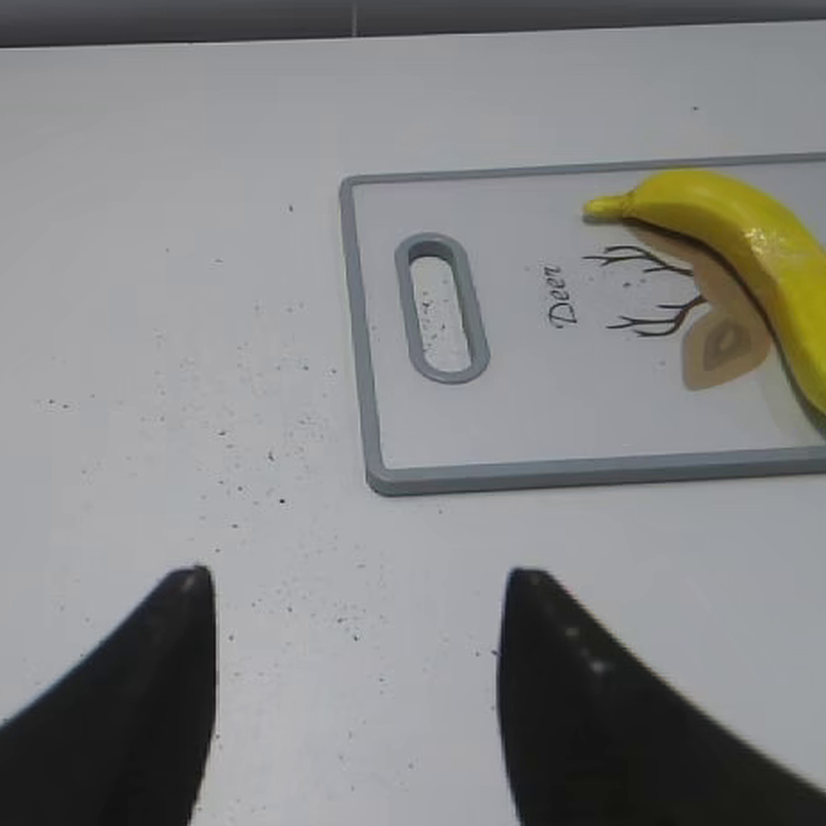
What does the arm have to do, in the gripper's frame, to bring its fingertips to the banana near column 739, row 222?
right by 19.4 centimetres / up by 0.3 centimetres / forward by 34.5 centimetres
Sideways distance, fingertips to the cutting board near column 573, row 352?
right by 10.9 centimetres
Along the direction of approach, how far does the cutting board lie ahead of the tips?
31.0 centimetres
